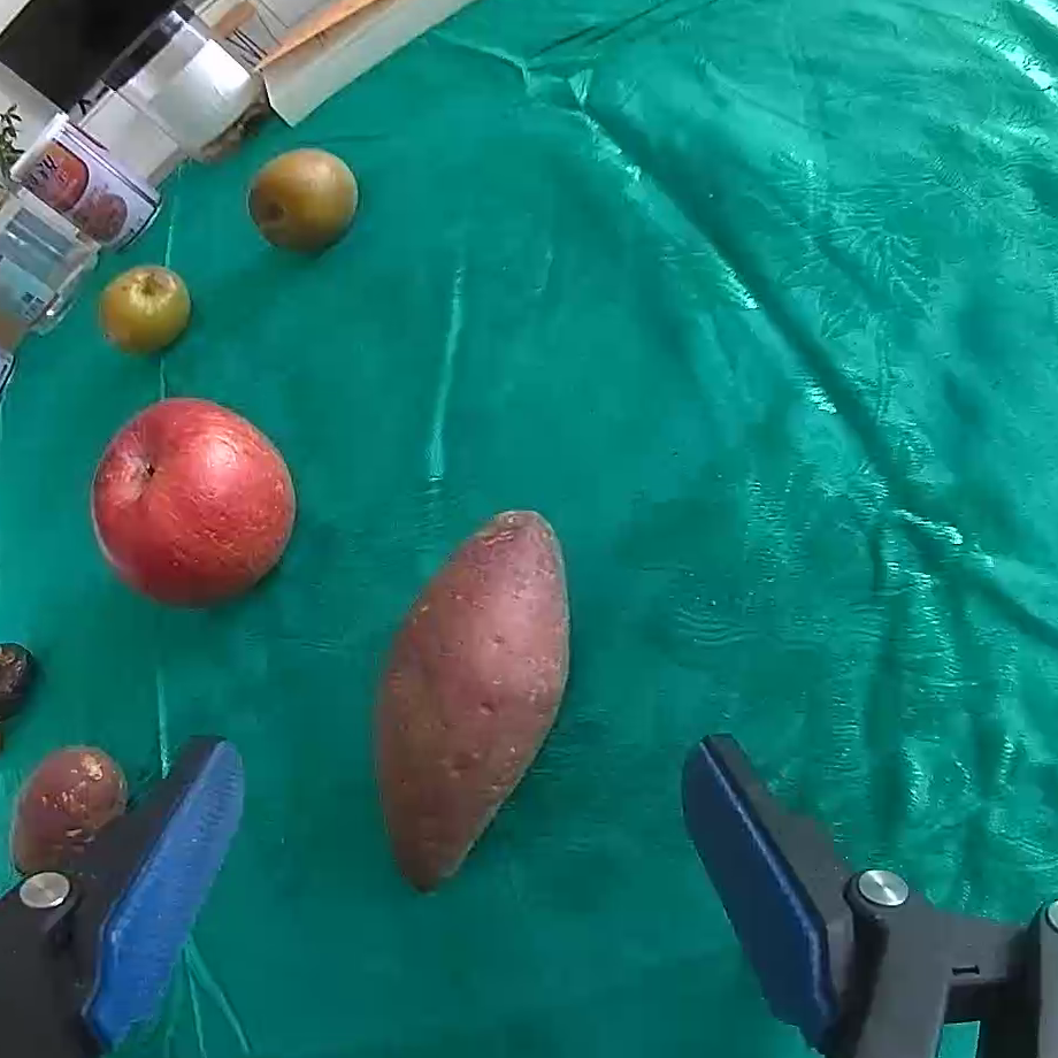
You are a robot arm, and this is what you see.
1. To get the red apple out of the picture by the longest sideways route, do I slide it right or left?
right
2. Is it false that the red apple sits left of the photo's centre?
no
